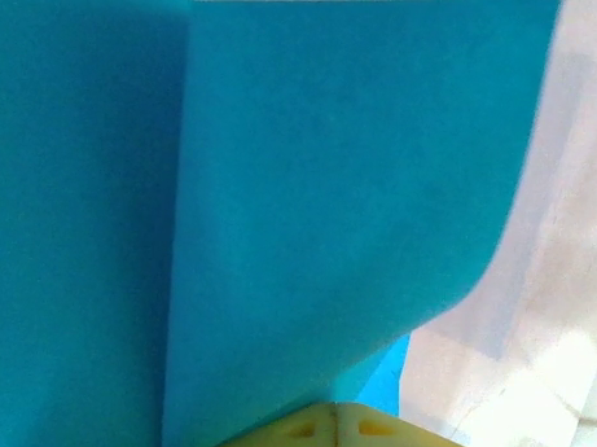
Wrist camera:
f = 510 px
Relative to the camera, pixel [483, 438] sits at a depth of 20.9 centimetres.
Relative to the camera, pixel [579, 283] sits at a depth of 27.5 centimetres.
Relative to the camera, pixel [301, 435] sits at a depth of 7.8 centimetres.
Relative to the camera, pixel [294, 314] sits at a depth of 7.1 centimetres.
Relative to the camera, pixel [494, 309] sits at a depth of 16.1 centimetres.
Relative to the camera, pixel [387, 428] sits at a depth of 7.8 centimetres.
